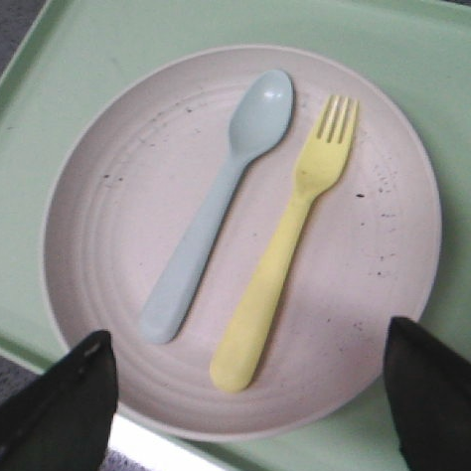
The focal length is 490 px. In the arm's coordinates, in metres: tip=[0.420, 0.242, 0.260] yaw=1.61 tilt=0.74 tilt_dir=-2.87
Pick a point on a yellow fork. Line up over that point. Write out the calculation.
Yellow fork: at (324, 154)
Where the gripper would land: (310, 383)
Offset right in the image ≈ 0.015 m
Offset up in the image ≈ 0.118 m
Image right, in the arm's axes = (cos(yaw), sin(yaw)) = (cos(1.61), sin(1.61)) = (-0.039, 0.999)
Image up, in the arm's axes = (-sin(yaw), cos(yaw)) = (-0.999, -0.039)
Move = offset right × image right + offset up × image up = 0.015 × (-0.039, 0.999) + 0.118 × (-0.999, -0.039) = (-0.118, 0.010) m
Target = tip + move = (0.420, 0.242) + (-0.118, 0.010) = (0.302, 0.252) m
Length of the move = √((-0.118)² + 0.010²) = 0.118 m
Lined up before the move (within 0.02 m)? 0.118 ≥ 0.02, so no
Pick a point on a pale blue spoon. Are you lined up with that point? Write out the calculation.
Pale blue spoon: at (260, 119)
Where the gripper would land: (310, 383)
Offset right in the image ≈ -0.018 m
Offset up in the image ≈ 0.144 m
Image right, in the arm's axes = (cos(yaw), sin(yaw)) = (cos(1.61), sin(1.61)) = (-0.039, 0.999)
Image up, in the arm's axes = (-sin(yaw), cos(yaw)) = (-0.999, -0.039)
Move = offset right × image right + offset up × image up = -0.018 × (-0.039, 0.999) + 0.144 × (-0.999, -0.039) = (-0.143, -0.024) m
Target = tip + move = (0.420, 0.242) + (-0.143, -0.024) = (0.277, 0.218) m
Length of the move = √((-0.143)² + (-0.024)²) = 0.145 m
Lined up (within 0.02 m)? 0.145 ≥ 0.02, so no
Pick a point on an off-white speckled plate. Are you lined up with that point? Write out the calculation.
Off-white speckled plate: at (139, 173)
Where the gripper would land: (310, 383)
Offset right in the image ≈ -0.093 m
Offset up in the image ≈ 0.122 m
Image right, in the arm's axes = (cos(yaw), sin(yaw)) = (cos(1.61), sin(1.61)) = (-0.039, 0.999)
Image up, in the arm's axes = (-sin(yaw), cos(yaw)) = (-0.999, -0.039)
Move = offset right × image right + offset up × image up = -0.093 × (-0.039, 0.999) + 0.122 × (-0.999, -0.039) = (-0.118, -0.098) m
Target = tip + move = (0.420, 0.242) + (-0.118, -0.098) = (0.302, 0.144) m
Length of the move = √((-0.118)² + (-0.098)²) = 0.153 m
Lined up (within 0.02 m)? 0.153 ≥ 0.02, so no
